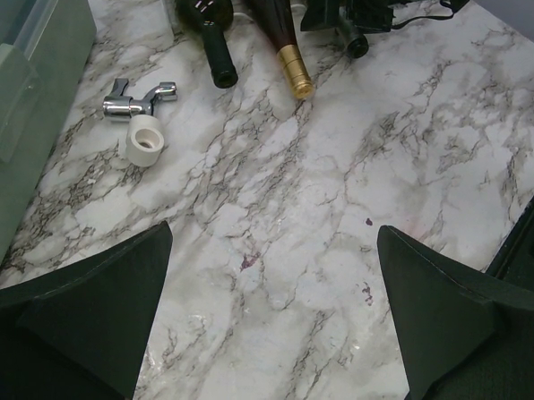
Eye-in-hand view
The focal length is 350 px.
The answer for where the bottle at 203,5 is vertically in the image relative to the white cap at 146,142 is up.
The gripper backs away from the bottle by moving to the right.
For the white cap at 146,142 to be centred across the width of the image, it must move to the right.
